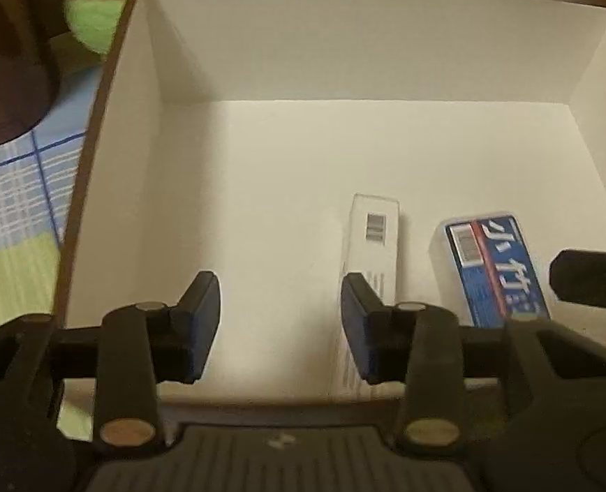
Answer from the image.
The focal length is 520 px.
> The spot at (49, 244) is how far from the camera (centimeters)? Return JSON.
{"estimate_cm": 30.8}
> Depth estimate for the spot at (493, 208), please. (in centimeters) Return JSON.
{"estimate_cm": 33.9}
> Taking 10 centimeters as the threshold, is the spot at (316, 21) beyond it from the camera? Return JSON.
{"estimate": true}
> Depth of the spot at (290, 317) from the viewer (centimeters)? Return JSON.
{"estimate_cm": 29.4}
